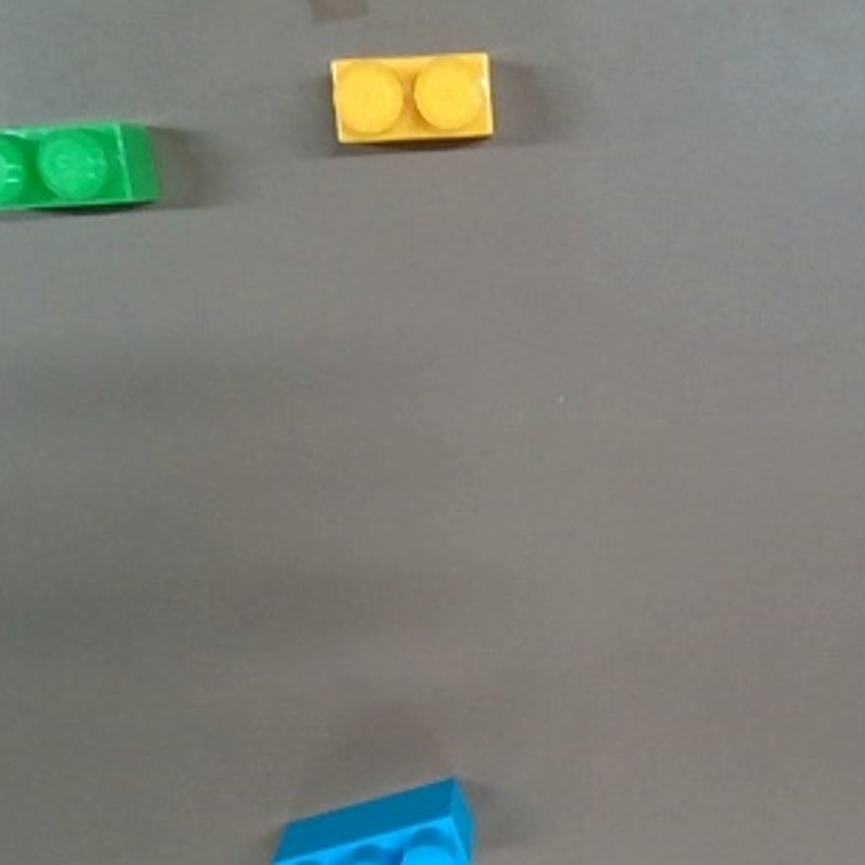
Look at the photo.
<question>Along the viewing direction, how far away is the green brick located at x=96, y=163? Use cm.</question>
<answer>I'd say 42.4cm.</answer>
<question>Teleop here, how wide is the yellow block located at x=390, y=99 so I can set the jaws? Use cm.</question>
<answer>Just about 3.1cm.</answer>
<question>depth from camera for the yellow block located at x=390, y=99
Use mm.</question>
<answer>It's roughly 418mm from the lens.</answer>
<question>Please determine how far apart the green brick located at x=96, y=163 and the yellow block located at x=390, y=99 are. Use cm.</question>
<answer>Close to 11.9cm.</answer>
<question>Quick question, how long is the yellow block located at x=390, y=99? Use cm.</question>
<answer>6.0cm.</answer>
